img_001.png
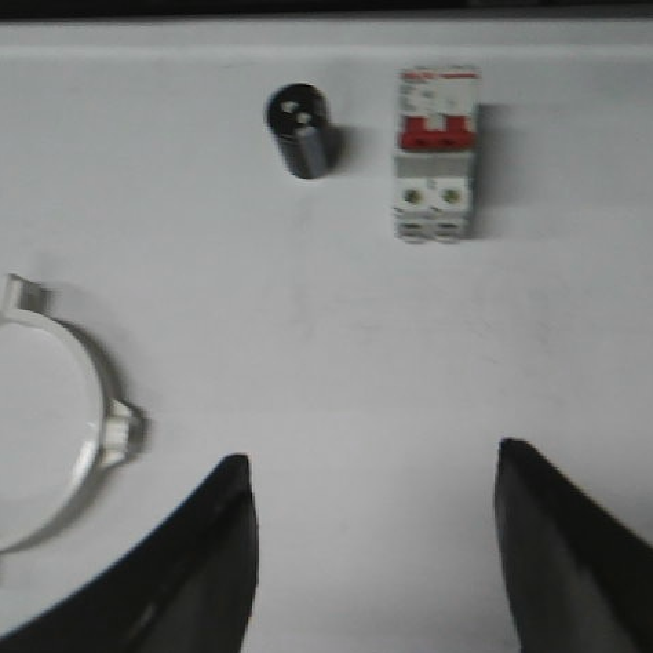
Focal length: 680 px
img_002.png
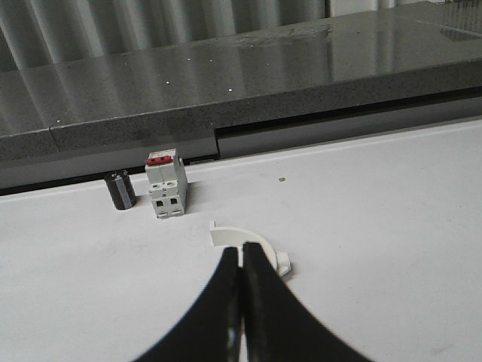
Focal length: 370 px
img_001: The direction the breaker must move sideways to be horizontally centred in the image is left.
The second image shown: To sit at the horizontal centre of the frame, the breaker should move right.
